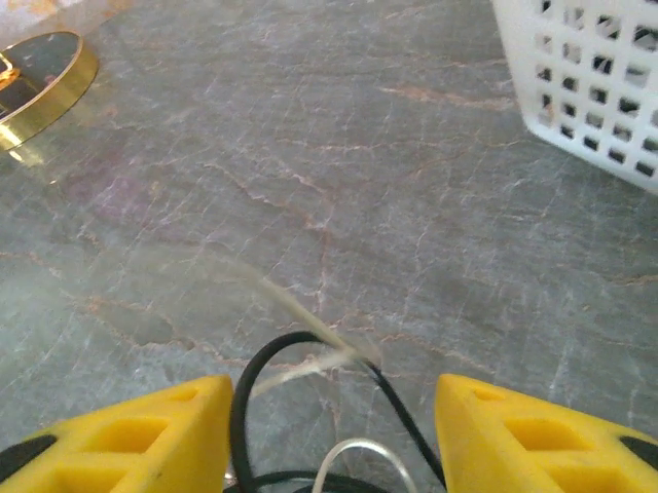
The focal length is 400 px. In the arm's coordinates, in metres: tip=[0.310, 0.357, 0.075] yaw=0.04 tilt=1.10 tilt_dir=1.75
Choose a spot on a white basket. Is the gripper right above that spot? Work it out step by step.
White basket: pixel (581, 55)
Spot straight below the gripper: (376, 439)
Error right in the image ~ 0.082 m
Error up in the image ~ 0.094 m
Image right, in the arm's axes = (cos(yaw), sin(yaw)) = (cos(0.04), sin(0.04)) = (0.999, 0.040)
Image up, in the arm's axes = (-sin(yaw), cos(yaw)) = (-0.040, 0.999)
Move = error right * image right + error up * image up = 0.082 * (0.999, 0.040) + 0.094 * (-0.040, 0.999) = (0.078, 0.097) m
New position = tip + move = (0.310, 0.357) + (0.078, 0.097) = (0.388, 0.454) m
Distance to move = sqrt(0.078**2 + 0.097**2) = 0.124 m
Lined up (within 0.02 m)? 0.124 >= 0.02, so no
